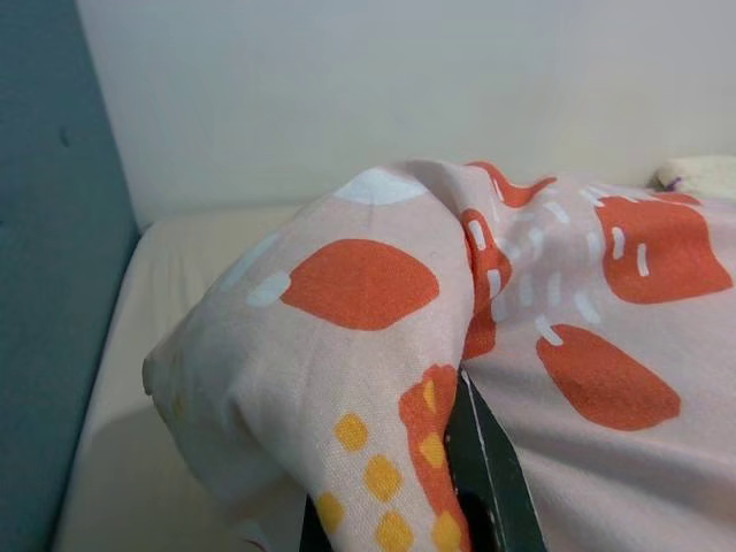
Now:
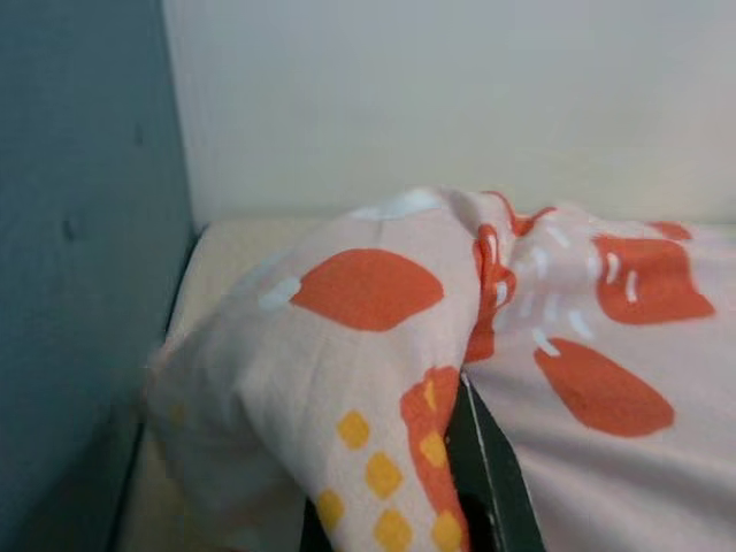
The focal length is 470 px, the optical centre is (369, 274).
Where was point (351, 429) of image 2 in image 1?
moved
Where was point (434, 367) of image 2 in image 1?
moved
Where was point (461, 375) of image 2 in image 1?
on the gripper
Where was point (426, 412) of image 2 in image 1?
on the gripper
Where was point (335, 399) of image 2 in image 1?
moved
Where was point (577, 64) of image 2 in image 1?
[514, 64]
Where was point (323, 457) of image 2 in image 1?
moved
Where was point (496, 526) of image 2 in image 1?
on the gripper
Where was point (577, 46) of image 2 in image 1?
[513, 47]
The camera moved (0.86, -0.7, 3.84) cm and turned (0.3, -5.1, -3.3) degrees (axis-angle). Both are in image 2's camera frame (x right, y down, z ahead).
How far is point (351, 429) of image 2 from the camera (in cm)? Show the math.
In image 1: it moved, so can't triangulate
Depth ≈ 6.4 cm
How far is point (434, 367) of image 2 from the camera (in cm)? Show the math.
In image 1: it moved, so can't triangulate
Depth ≈ 6.9 cm
